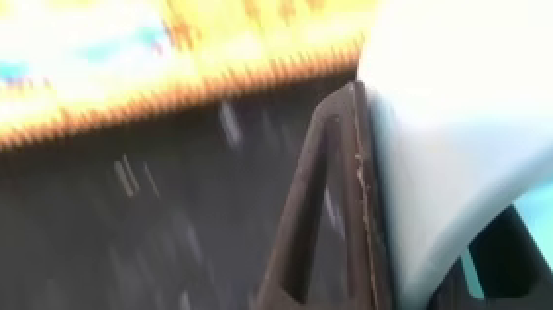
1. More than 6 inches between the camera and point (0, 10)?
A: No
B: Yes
B
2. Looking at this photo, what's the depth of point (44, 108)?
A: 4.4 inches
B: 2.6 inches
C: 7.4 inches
C
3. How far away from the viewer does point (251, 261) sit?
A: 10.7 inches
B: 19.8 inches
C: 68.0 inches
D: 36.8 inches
A
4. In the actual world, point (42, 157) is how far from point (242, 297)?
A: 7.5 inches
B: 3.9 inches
B
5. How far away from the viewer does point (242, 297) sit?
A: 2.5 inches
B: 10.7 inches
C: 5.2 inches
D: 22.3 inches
B
